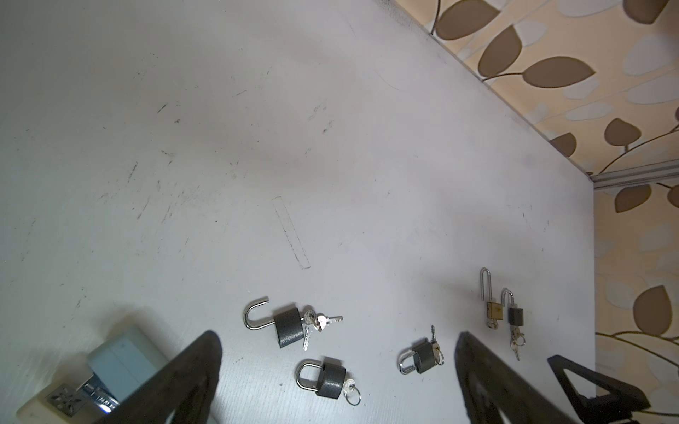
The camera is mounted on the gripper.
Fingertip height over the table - 19.5 cm.
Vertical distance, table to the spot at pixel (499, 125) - 0.0 cm.
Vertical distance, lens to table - 28.6 cm.
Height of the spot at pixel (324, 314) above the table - 0.0 cm.
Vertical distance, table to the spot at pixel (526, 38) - 8.2 cm.
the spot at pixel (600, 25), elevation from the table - 15.9 cm.
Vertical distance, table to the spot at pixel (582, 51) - 12.5 cm.
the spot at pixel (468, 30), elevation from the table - 3.0 cm.
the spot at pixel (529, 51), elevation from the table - 7.3 cm.
